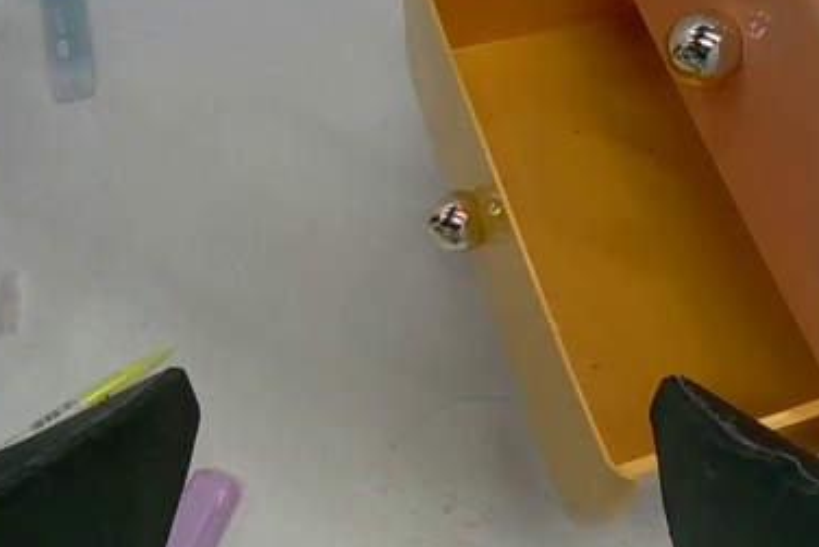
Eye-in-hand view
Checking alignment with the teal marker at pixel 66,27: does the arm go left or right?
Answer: Left
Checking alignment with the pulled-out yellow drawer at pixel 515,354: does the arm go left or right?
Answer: Right
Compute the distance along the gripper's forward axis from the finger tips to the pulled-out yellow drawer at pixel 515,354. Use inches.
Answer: 3.9 in
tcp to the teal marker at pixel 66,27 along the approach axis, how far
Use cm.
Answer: 35.3 cm
